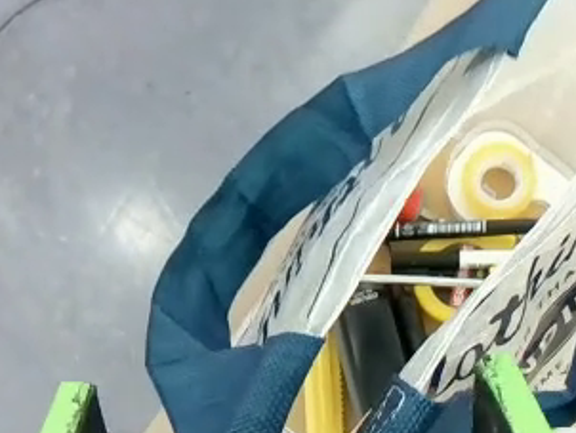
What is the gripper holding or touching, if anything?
The right green tip is up against the bag, but it's not clear that the gripper is holding anything.
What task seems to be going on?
Possibly opening the bag or reaching into it.
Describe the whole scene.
An open white bag with dark script lettering and blue trim and handles is seen from above, next to a smooth grey surface. Inside are a mix of items, including a roll of tape, pen-like items, a black object and some yellow objects. Two bright green gripper tips show at the bottom of the view.
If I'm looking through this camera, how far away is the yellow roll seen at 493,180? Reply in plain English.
The photo places the yellow roll seen at 493,180 at a depth of 0.40 m.
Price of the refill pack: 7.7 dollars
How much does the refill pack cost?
The refill pack costs 7.7 dollars.
